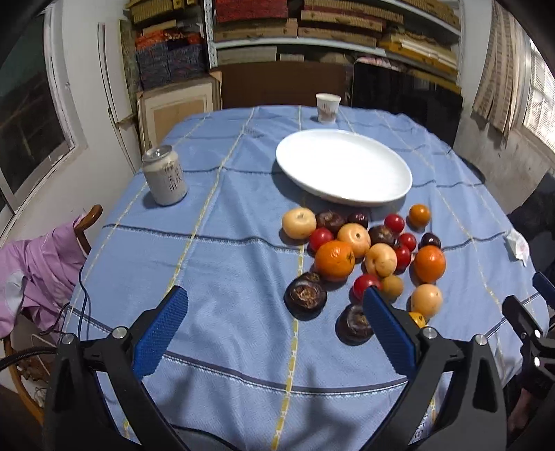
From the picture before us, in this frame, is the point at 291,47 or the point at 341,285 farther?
the point at 291,47

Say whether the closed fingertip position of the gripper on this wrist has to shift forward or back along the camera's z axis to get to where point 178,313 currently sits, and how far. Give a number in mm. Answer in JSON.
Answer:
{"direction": "back", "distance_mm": 36}

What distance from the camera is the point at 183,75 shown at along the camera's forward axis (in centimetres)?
112.7

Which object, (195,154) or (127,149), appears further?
(127,149)

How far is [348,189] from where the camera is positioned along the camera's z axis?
336 millimetres

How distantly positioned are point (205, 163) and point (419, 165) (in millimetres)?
487

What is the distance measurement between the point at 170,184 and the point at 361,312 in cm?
31.6

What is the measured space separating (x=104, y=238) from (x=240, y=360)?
295 mm

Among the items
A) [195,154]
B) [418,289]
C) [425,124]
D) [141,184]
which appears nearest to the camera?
[418,289]

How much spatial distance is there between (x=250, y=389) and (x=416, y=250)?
27.3 cm

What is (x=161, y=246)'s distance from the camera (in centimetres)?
27.2

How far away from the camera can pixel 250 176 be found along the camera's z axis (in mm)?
377

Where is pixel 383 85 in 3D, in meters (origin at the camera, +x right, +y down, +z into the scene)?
(0.709, -0.929, 1.022)

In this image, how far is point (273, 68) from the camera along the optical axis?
1.083m

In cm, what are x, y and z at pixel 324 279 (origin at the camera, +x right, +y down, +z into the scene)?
(5.3, 5.4, 22.0)

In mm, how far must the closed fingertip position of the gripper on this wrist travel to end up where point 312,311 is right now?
90

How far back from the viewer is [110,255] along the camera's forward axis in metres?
0.255

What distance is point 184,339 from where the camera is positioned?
0.603 ft

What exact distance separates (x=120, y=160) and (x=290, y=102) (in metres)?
1.238

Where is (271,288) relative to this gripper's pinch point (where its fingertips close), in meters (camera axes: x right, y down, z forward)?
(-0.003, 0.030, 0.096)

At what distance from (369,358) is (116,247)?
0.368 meters

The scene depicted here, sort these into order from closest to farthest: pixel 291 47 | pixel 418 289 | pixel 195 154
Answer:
pixel 418 289
pixel 195 154
pixel 291 47

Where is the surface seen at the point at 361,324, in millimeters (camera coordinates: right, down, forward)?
(83, 91, 176)

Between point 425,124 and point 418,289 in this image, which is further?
point 425,124

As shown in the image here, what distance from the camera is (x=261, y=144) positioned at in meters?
0.459

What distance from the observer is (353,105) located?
117.0 cm

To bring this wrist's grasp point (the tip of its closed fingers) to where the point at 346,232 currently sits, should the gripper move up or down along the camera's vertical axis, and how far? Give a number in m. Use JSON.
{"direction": "up", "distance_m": 0.030}
